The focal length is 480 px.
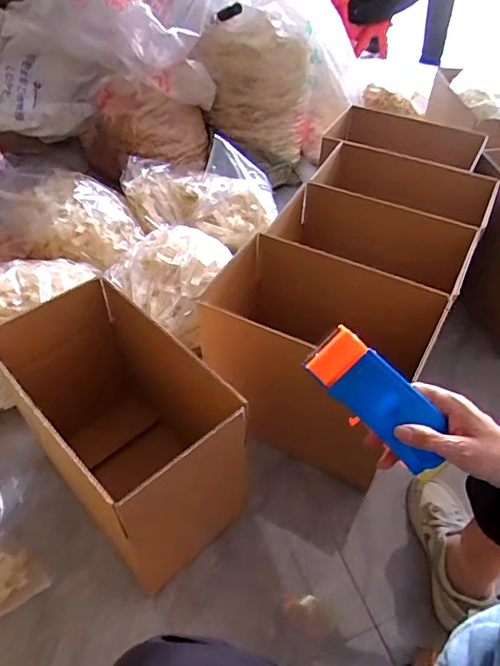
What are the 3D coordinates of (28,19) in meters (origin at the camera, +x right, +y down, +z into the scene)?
(-0.656, -0.930, 1.433)

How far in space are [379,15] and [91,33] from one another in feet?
4.03

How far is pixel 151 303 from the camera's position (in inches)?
40.04

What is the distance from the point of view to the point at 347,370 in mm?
465

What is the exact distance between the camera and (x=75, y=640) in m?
0.73

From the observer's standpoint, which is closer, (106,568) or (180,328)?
(106,568)

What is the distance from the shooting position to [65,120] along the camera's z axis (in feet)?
5.26

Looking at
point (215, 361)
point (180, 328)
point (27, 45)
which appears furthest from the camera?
point (27, 45)

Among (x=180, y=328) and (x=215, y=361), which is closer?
(x=215, y=361)

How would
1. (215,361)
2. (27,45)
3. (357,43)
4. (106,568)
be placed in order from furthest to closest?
1. (357,43)
2. (27,45)
3. (215,361)
4. (106,568)

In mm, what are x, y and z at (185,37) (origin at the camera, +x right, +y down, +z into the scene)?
(-175, -808, 1317)

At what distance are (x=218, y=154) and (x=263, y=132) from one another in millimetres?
412

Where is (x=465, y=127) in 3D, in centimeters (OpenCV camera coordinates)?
(52.2, -49.9, 116.9)

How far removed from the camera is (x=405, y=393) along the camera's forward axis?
442mm

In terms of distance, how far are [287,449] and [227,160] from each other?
741mm

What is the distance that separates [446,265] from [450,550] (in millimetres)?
566

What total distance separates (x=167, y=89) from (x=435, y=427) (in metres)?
1.36

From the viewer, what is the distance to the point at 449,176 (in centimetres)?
103.8

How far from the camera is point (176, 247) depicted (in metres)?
1.07

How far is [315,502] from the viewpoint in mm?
884

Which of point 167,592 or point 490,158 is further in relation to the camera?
point 490,158

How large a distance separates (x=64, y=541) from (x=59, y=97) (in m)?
1.50

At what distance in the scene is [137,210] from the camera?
124.8 centimetres
